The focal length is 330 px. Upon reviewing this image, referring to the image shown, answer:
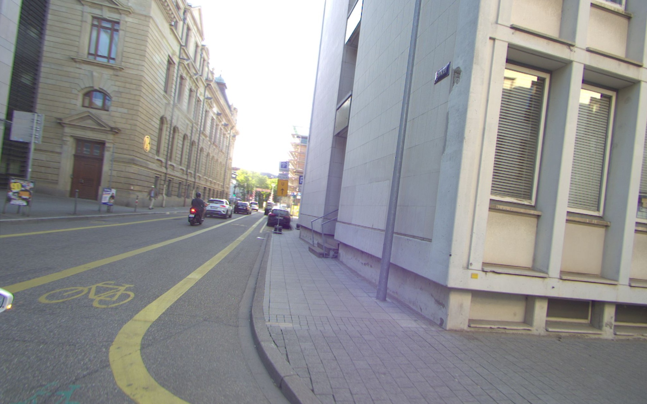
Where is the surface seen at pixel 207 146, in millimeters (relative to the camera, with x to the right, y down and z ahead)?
(-16173, -8546, 45769)

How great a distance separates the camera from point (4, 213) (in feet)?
37.0

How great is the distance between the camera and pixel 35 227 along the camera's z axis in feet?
33.3

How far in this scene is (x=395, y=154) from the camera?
6530 millimetres

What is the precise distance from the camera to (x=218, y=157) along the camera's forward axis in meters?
53.9

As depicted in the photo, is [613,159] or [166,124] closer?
[613,159]

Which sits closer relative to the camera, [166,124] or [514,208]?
[514,208]

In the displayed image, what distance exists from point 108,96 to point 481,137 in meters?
27.3

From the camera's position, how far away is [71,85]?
2241 centimetres

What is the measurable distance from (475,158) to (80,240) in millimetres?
9327

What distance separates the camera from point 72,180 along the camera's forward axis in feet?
75.3

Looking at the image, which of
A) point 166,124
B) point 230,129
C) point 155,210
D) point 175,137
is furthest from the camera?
point 230,129

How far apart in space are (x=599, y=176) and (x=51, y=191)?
28230mm

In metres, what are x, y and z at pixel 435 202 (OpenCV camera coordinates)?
(1.64, -0.12, 4.94)

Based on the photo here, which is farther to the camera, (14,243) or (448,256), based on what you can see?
(14,243)

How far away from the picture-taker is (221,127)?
53987mm

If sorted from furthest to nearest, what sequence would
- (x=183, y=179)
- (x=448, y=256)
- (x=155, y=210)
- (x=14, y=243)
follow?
(x=183, y=179) → (x=155, y=210) → (x=14, y=243) → (x=448, y=256)

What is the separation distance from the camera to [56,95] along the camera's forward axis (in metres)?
22.2

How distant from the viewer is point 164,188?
30050 millimetres

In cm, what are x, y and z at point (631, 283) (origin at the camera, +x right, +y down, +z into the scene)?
(465, 105, 504)

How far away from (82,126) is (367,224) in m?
23.4

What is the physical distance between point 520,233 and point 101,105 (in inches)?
1080

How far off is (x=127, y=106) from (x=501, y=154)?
25.3 metres
